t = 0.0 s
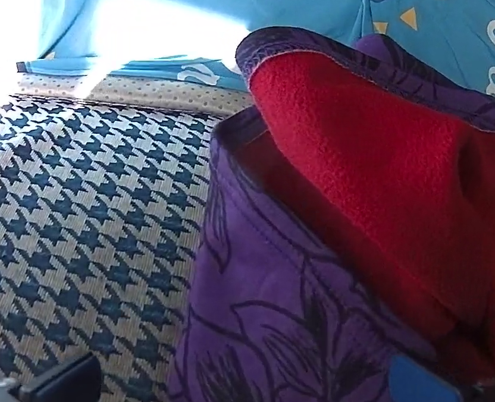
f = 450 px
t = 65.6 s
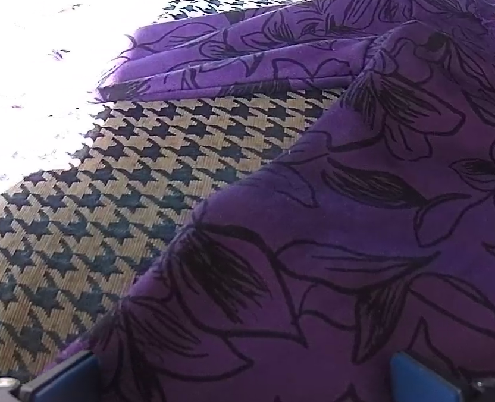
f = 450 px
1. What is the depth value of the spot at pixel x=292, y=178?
about 213 mm
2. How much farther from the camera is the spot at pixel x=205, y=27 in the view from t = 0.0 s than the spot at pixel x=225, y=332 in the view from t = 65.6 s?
227 mm
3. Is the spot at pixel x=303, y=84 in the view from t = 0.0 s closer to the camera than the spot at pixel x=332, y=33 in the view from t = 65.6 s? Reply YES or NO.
YES
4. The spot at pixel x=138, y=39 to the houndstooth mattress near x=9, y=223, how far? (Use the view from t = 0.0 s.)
about 211 mm
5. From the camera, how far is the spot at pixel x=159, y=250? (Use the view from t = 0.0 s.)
about 263 mm
